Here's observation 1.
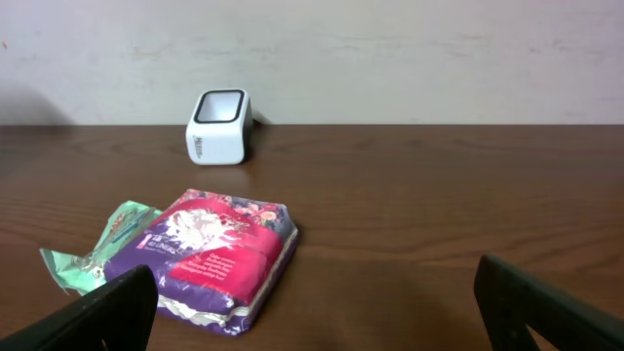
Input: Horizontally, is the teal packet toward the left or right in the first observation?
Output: left
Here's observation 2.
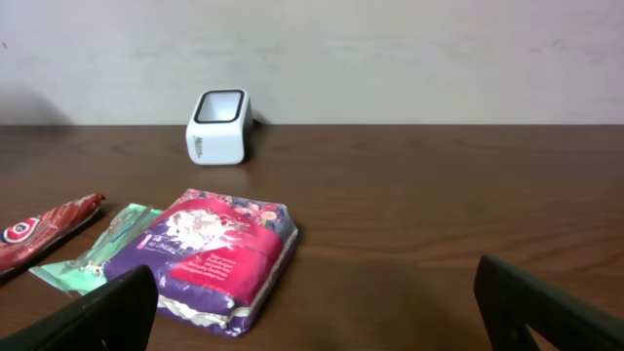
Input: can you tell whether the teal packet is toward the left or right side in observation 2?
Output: left
